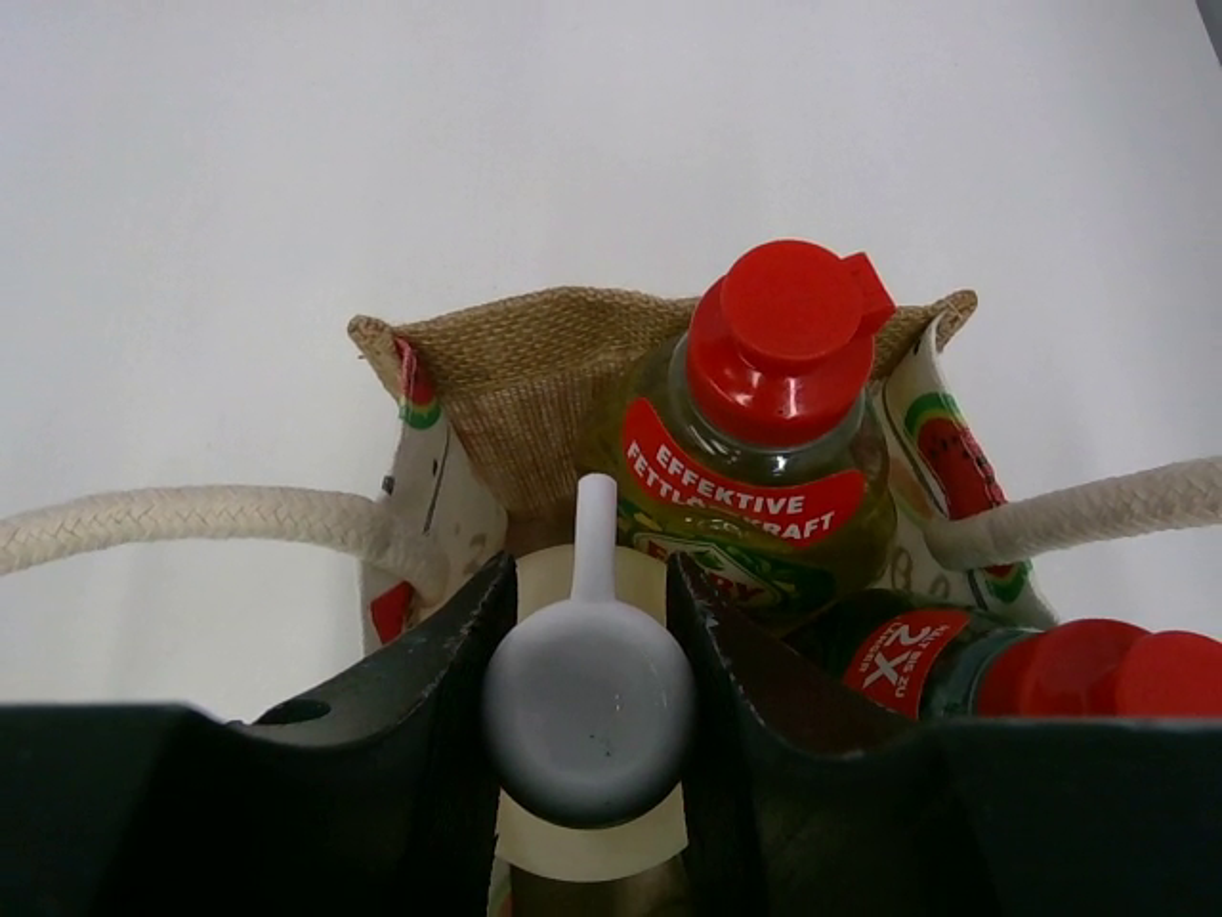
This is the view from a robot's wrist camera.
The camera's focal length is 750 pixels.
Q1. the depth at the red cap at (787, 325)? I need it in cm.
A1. Around 10.7 centimetres

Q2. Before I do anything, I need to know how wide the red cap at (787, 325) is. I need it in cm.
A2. Around 3.0 centimetres

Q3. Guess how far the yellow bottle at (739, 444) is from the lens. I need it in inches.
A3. Around 5.0 inches

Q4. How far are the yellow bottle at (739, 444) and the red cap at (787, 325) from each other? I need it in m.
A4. Around 0.025 metres

